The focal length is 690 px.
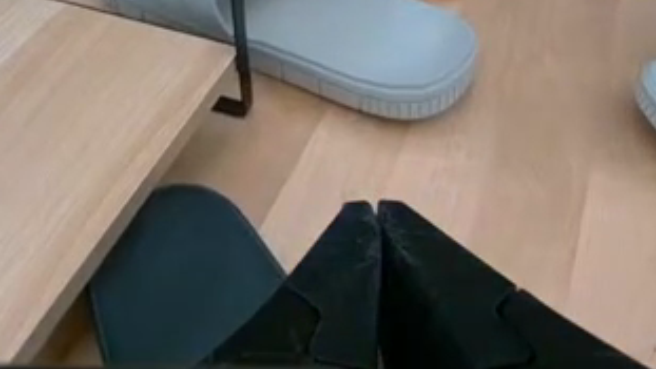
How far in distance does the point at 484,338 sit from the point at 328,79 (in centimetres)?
31.2

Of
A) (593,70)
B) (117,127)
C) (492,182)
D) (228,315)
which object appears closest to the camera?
(228,315)

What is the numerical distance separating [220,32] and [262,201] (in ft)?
0.340

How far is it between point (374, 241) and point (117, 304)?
20.9 centimetres

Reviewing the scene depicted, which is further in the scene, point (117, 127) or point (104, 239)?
point (117, 127)

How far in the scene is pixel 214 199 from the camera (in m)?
0.309

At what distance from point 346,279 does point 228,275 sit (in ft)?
0.696

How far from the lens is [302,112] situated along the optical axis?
14.94 inches

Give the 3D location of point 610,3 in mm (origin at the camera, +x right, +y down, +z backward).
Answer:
(185, -119, -446)

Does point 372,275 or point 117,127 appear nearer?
point 372,275

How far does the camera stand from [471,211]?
33.6 centimetres

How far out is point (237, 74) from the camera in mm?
376

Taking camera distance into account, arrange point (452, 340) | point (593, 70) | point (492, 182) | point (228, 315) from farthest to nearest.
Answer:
1. point (593, 70)
2. point (492, 182)
3. point (228, 315)
4. point (452, 340)

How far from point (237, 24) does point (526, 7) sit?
0.681ft

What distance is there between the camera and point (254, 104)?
385 millimetres

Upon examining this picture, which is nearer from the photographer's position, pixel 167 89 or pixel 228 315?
pixel 228 315

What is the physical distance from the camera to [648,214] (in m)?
0.336

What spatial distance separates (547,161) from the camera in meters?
0.357

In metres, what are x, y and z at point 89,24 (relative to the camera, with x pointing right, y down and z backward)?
(-0.129, -0.087, -0.358)

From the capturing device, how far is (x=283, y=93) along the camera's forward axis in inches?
15.34

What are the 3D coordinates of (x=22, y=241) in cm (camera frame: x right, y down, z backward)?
(-12.2, 2.3, -27.0)

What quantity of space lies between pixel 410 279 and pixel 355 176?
27.2cm

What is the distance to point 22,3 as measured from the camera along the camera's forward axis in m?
0.370
